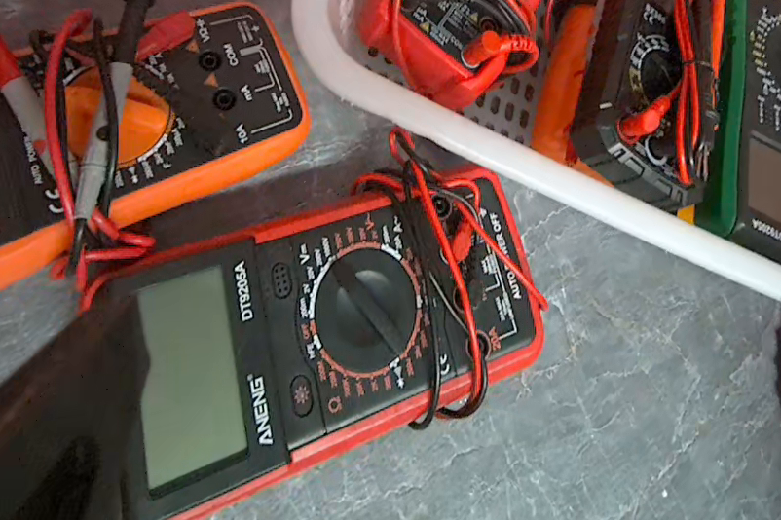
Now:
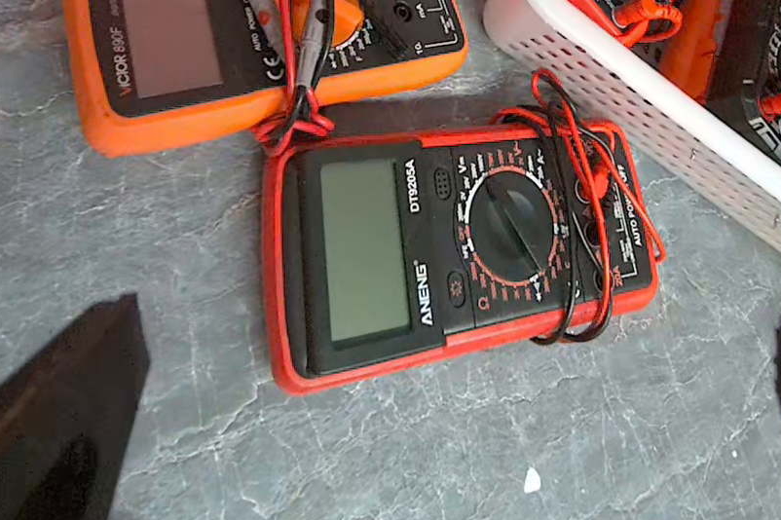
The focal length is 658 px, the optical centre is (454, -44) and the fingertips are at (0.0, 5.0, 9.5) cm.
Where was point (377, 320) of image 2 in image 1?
[205, 454]
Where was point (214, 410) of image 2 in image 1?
out of view
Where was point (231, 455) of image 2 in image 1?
out of view
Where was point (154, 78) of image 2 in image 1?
out of view
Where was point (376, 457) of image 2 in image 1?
out of view
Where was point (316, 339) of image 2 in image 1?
[130, 492]
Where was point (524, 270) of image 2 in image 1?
[381, 356]
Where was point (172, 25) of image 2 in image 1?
out of view
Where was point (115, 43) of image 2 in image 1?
out of view
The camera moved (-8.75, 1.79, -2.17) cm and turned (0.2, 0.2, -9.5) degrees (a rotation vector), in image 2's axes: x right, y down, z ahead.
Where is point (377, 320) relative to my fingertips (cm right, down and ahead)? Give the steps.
Match in image 1: (205, 454)
Lens distortion: small
Without the rotation = (205, 454) rotated by (-0.2, -0.2, 9.5) degrees = (122, 410)
Parallax in x = 122 − 377 = -255 px
Pixels from centre = 122 − 454 = -332 px
Depth = (focal length × move right − pixels from centre × move ahead) / parallax = (658 × (-8.75) − (-332) × (-2.17)) / (-255) = (-5757.5 − 720.44) / (-255) = -6477.94 / (-255) = 25.4 cm
Right of the camera ≈ -3.0 cm
Down from the camera ≈ 13.2 cm
From the fingertips = (right, down, depth) − fingertips = (-3.0, 13.2, 25.4) − (0.0, 5.0, 9.5) = (-3.0, 8.2, 15.9) cm
Between the fingers? no
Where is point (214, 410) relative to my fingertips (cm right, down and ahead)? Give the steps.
Match in image 1: out of view, so can't triangulate
Depth ≈ 25.2 cm
Right of the camera ≈ -9.2 cm
Down from the camera ≈ 16.3 cm
From the fingertips = (right, down, depth) − fingertips = (-9.2, 16.3, 25.2) − (0.0, 5.0, 9.5) = (-9.2, 11.3, 15.7) cm
Between the fingers? no
